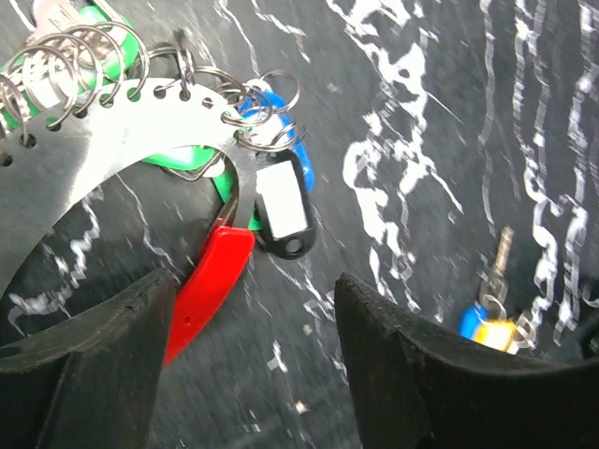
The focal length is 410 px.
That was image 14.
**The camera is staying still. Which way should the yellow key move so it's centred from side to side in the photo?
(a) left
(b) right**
a

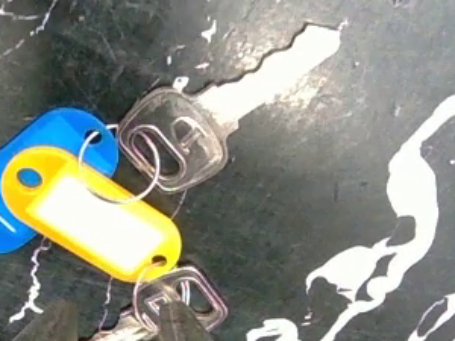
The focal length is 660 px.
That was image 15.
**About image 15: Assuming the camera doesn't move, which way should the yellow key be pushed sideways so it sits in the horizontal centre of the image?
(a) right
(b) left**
a

